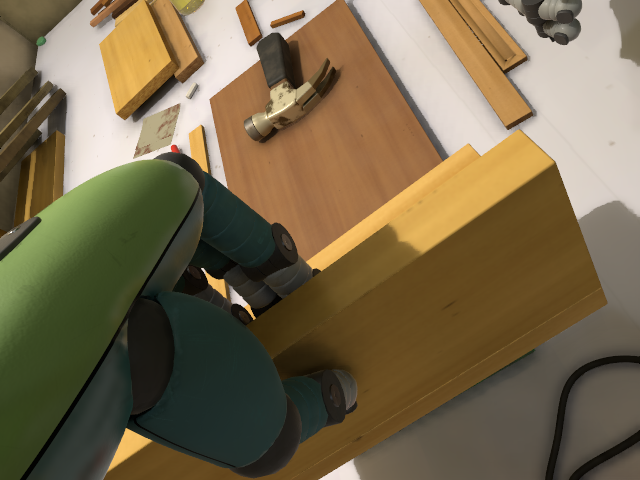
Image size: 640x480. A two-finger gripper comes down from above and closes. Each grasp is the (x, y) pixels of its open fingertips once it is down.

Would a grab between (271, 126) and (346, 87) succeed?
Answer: No

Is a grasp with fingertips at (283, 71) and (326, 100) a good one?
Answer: No

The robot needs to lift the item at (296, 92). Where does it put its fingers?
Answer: [[268, 92], [341, 63]]

